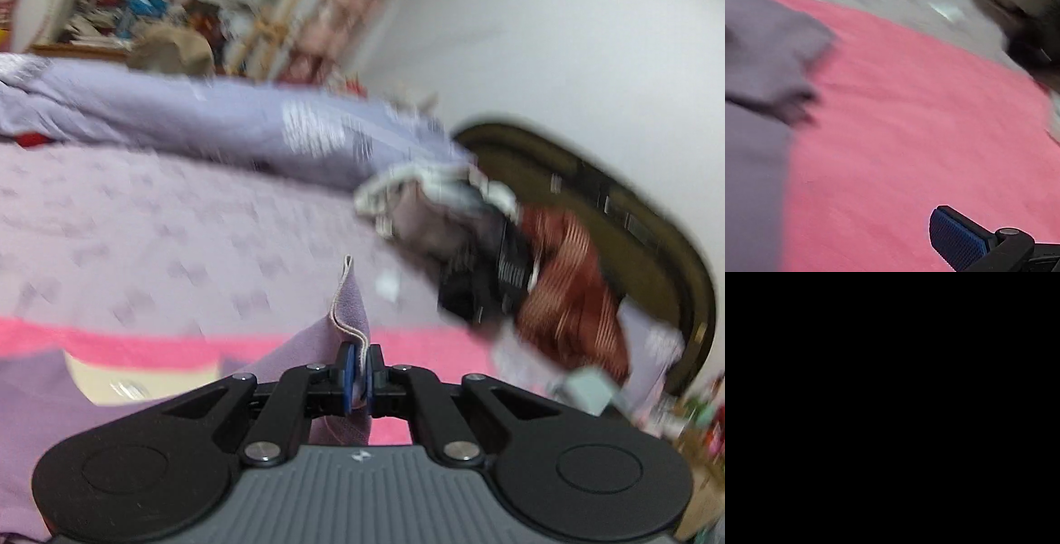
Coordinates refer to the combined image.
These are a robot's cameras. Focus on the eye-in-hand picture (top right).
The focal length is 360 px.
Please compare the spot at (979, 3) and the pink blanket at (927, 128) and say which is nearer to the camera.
The pink blanket at (927, 128)
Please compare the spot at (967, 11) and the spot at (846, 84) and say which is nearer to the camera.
The spot at (846, 84)
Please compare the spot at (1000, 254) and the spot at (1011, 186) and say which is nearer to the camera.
The spot at (1000, 254)
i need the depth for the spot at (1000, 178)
34.4 cm
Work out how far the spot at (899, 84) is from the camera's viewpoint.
38.8 cm
